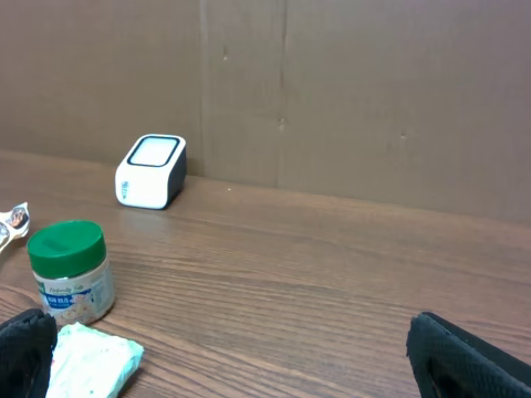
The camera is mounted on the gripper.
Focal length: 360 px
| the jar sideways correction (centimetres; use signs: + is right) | -15.5 |
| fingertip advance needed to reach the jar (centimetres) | 19.9 |
